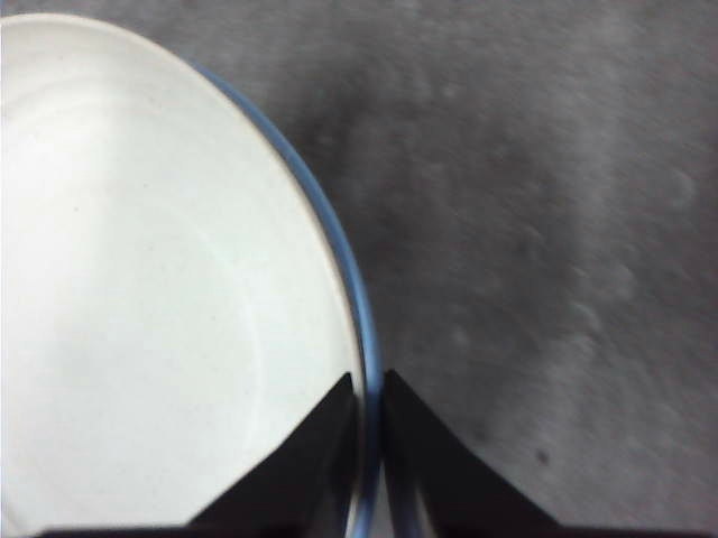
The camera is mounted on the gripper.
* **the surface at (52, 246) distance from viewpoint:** 16.8 cm
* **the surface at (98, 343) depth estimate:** 16.6 cm
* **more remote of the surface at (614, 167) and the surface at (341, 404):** the surface at (614, 167)
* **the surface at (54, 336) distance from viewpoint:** 17.0 cm
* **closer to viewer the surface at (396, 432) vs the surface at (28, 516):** the surface at (396, 432)
